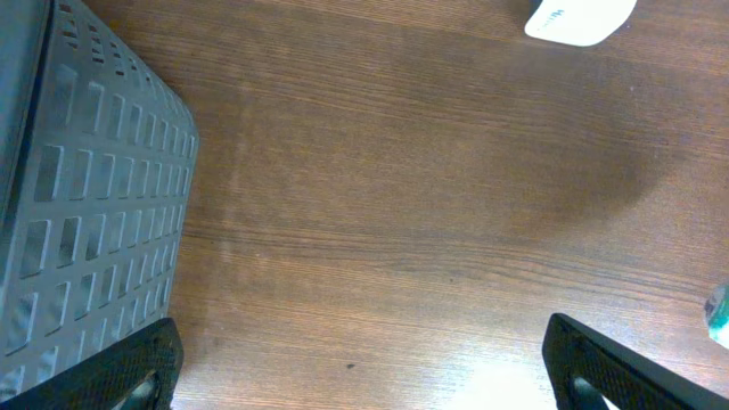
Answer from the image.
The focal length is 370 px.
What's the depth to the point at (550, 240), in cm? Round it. The camera is 43 centimeters from the point at (550, 240).
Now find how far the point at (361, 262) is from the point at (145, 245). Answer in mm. 214 millimeters or so.
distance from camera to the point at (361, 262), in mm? Depth: 418 millimeters.
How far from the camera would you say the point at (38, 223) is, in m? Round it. Roughly 0.17 meters from the viewpoint.
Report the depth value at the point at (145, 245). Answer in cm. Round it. The depth is 30 centimeters.
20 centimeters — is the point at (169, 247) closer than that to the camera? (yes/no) no
